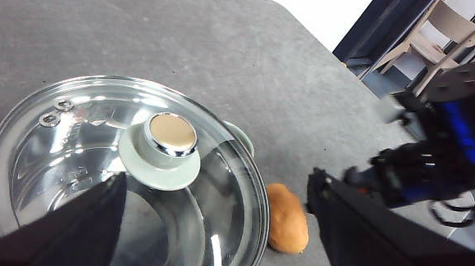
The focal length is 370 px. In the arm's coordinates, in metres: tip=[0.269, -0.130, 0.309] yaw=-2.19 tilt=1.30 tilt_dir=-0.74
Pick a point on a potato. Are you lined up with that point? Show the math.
Potato: at (287, 218)
Spot straight below the gripper: below the image
Gap right in the image ≈ 0.203 m
Gap up in the image ≈ 0.204 m
Image right, in the arm's axes = (cos(yaw), sin(yaw)) = (cos(-2.19), sin(-2.19)) = (-0.580, -0.814)
Image up, in the arm's axes = (-sin(yaw), cos(yaw)) = (0.814, -0.580)
Move = gap right * image right + gap up * image up = 0.203 * (-0.580, -0.814) + 0.204 * (0.814, -0.580) = (0.048, -0.284) m
Goal = tip + move = (0.269, -0.130) + (0.048, -0.284) = (0.317, -0.414) m
Length of the move = sqrt(0.048^2 + (-0.284)^2) = 0.288 m
Lined up (within 0.02 m)? 0.288 >= 0.02, so no
